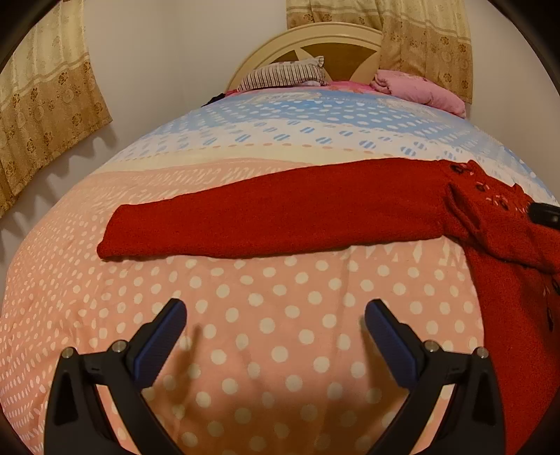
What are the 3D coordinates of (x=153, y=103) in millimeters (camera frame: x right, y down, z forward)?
(-1012, -1146, 1327)

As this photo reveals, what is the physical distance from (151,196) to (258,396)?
27.5 cm

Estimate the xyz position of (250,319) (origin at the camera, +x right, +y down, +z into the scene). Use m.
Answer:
(-0.014, 0.049, 0.125)

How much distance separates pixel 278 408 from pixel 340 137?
1.237 ft

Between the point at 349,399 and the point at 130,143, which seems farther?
the point at 130,143

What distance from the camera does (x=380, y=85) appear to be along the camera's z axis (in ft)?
3.084

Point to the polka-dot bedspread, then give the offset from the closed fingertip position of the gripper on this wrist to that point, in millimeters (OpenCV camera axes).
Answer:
(266, 315), offset (-4, 12, -5)

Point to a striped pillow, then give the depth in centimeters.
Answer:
[284,74], 110.4 centimeters

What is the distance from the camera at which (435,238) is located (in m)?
0.152

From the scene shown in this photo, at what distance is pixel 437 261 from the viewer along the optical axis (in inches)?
5.29

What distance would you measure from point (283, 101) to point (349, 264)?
0.756 m

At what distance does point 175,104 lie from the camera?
5.171 ft

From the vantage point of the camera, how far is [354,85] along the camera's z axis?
41.51 inches

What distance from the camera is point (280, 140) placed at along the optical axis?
33.1 centimetres

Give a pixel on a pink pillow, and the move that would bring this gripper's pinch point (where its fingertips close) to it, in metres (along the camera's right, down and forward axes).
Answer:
[420, 89], offset (0.806, -0.851, 0.609)

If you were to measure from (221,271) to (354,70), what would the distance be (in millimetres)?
1714

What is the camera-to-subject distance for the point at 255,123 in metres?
0.426

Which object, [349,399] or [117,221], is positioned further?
[117,221]

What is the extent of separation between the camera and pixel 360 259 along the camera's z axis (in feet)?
0.487

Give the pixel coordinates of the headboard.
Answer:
(308, 42)

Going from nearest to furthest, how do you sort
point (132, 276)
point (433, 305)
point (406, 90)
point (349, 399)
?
point (349, 399) < point (433, 305) < point (132, 276) < point (406, 90)
